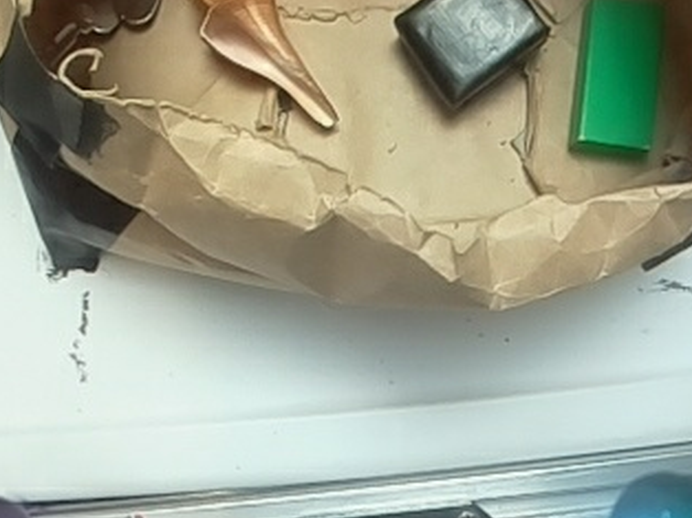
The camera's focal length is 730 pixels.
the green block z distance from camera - 11.2 inches
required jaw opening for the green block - 1.2 inches
